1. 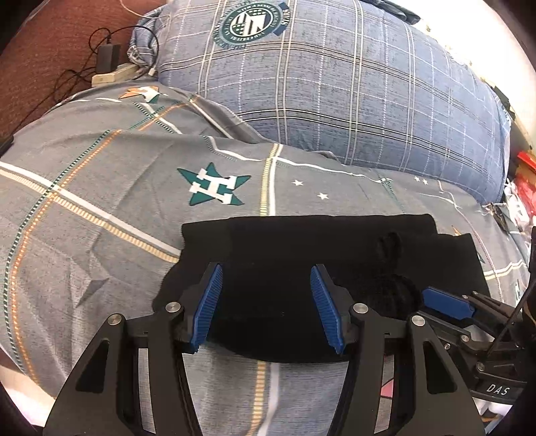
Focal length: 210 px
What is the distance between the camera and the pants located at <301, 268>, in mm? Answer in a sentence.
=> Relative to the camera, the pants located at <301, 268> sit at a depth of 162 mm.
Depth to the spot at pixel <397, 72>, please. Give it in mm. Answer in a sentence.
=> The z-distance from the camera to the spot at pixel <397, 72> is 313 mm.
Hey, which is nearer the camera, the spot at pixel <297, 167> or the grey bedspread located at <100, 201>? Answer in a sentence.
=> Of the spot at pixel <297, 167> and the grey bedspread located at <100, 201>, the one in front from the camera's view is the grey bedspread located at <100, 201>.
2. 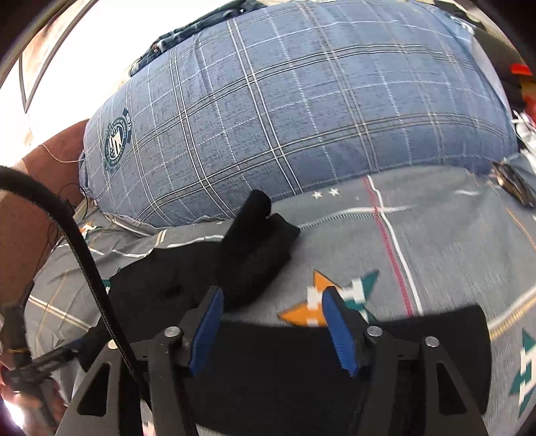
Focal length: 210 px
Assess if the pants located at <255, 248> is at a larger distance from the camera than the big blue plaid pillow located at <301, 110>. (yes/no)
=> No
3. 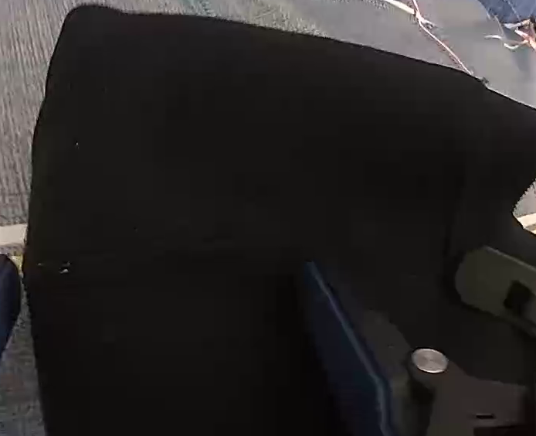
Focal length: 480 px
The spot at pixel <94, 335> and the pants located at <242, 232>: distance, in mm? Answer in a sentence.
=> A string stretched from the spot at pixel <94, 335> to the pants located at <242, 232> would measure 45 mm.
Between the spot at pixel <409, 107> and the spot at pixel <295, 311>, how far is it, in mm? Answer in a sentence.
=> The distance of the spot at pixel <295, 311> from the spot at pixel <409, 107> is about 68 mm.
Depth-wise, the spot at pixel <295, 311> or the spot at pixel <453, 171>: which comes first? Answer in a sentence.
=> Of the spot at pixel <295, 311> and the spot at pixel <453, 171>, the one in front from the camera's view is the spot at pixel <295, 311>.
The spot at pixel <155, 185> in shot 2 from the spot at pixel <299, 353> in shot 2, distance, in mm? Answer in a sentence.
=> A straight line from the spot at pixel <155, 185> in shot 2 to the spot at pixel <299, 353> in shot 2 would be 448 mm long.
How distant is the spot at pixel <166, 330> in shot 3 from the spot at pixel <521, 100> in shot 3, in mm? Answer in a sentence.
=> The real-world distance between the spot at pixel <521, 100> in shot 3 and the spot at pixel <166, 330> in shot 3 is approximately 403 mm.
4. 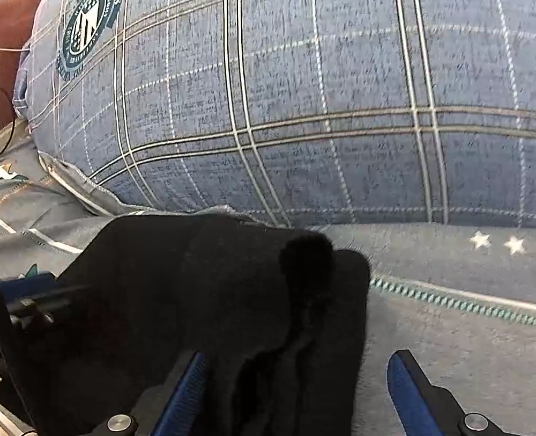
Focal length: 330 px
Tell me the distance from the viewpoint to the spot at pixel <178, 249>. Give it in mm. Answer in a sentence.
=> The estimated depth of the spot at pixel <178, 249> from the camera is 147 mm.
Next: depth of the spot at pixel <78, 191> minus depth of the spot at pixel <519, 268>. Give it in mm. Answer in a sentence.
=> Taking the spot at pixel <519, 268> as the reference, the spot at pixel <78, 191> is farther away by 228 mm.
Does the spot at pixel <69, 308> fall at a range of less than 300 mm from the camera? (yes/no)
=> Yes
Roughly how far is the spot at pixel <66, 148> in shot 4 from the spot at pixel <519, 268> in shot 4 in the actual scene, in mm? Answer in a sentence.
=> Measured point to point, the spot at pixel <66, 148> in shot 4 and the spot at pixel <519, 268> in shot 4 are 541 mm apart.
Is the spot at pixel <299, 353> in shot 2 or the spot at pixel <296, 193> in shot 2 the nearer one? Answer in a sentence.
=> Of the spot at pixel <299, 353> in shot 2 and the spot at pixel <296, 193> in shot 2, the camera is closer to the spot at pixel <299, 353> in shot 2.
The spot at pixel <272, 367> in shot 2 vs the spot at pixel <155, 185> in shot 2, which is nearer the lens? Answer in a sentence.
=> For the spot at pixel <272, 367> in shot 2 versus the spot at pixel <155, 185> in shot 2, closer to the camera is the spot at pixel <272, 367> in shot 2.
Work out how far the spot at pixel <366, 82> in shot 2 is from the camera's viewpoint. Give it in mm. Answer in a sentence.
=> The depth of the spot at pixel <366, 82> in shot 2 is 260 mm.
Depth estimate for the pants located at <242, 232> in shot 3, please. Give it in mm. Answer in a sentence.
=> Measured from the camera, the pants located at <242, 232> in shot 3 is 123 mm away.
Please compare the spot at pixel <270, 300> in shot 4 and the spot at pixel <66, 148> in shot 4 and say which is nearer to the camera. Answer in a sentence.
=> Comparing the spot at pixel <270, 300> in shot 4 and the spot at pixel <66, 148> in shot 4, the smaller distance from the camera belongs to the spot at pixel <270, 300> in shot 4.
